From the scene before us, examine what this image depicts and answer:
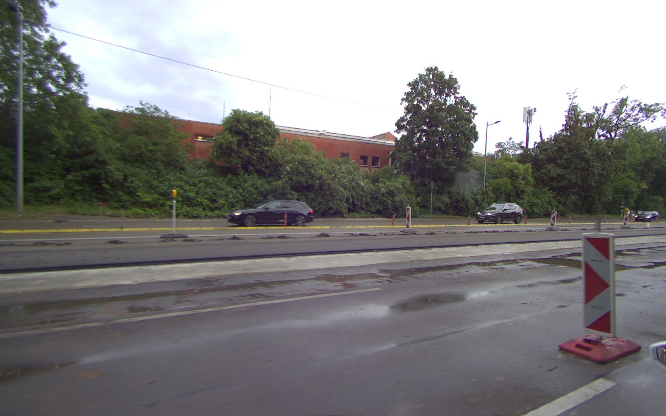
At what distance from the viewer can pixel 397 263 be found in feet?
28.4

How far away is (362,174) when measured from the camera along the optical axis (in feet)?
102

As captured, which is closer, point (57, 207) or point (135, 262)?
point (135, 262)

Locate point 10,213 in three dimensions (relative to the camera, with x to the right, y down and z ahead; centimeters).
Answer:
(-1634, 16, 1720)

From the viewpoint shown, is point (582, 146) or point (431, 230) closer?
point (431, 230)

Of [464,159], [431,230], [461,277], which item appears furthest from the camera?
[464,159]

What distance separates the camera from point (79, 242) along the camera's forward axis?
967 centimetres

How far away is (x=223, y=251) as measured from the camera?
886cm

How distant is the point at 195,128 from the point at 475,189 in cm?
2809

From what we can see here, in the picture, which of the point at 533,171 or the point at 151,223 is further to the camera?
the point at 533,171

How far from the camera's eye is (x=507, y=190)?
3835 centimetres

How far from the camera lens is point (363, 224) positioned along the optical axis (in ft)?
65.3

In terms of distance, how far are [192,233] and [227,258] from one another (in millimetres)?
4960

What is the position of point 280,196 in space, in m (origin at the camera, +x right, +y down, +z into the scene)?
(-4.09, -1.03, 25.48)

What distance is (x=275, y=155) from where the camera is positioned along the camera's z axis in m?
28.4

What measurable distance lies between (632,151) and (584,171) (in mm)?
12747

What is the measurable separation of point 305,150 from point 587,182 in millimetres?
43278

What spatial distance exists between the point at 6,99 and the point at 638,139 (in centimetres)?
7233

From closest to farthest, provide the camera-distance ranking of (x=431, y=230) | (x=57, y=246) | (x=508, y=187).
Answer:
1. (x=57, y=246)
2. (x=431, y=230)
3. (x=508, y=187)

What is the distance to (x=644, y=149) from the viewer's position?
52.6 meters

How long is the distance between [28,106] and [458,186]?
1367 inches

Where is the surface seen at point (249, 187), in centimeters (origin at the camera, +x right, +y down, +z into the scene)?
(-644, -169, 2559)

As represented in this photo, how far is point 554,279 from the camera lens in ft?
13.3
